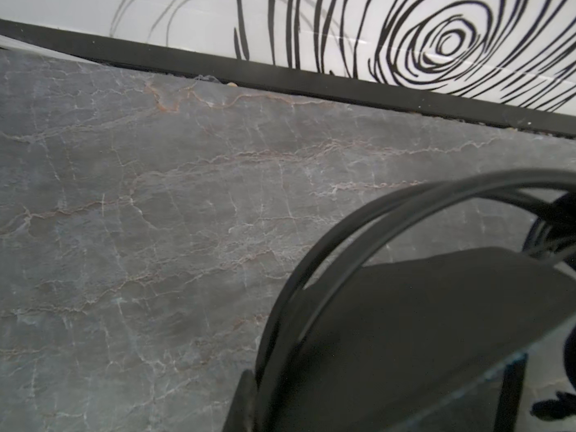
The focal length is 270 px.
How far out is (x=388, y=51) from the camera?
22.9cm

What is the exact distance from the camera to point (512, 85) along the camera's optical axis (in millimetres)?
266

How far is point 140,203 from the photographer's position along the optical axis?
0.15 m

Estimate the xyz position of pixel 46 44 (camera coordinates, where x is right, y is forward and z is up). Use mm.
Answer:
(-172, 185, 114)

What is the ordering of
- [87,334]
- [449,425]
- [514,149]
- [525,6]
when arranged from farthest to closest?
1. [514,149]
2. [525,6]
3. [449,425]
4. [87,334]

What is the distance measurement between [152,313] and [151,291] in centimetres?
1.1

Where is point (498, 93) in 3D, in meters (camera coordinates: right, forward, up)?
(0.191, 0.271, 0.104)

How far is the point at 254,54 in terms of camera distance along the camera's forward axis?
22.3 cm

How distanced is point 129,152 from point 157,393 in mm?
129

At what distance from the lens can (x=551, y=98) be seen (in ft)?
0.92

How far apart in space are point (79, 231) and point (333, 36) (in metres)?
0.21

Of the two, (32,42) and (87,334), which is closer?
(87,334)

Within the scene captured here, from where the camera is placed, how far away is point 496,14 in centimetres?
21.1

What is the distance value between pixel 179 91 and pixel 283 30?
0.09 m

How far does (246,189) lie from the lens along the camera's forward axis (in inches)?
6.79

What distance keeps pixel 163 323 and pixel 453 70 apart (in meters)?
0.29

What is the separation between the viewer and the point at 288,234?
170 mm

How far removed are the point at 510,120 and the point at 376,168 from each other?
0.537 feet

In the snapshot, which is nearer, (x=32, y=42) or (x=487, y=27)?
(x=32, y=42)

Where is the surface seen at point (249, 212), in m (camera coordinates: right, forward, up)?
(-0.025, 0.169, 0.002)

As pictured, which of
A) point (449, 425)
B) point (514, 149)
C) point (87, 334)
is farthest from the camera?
point (514, 149)

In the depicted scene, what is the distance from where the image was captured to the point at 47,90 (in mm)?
162

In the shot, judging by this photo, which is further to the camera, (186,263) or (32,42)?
(32,42)
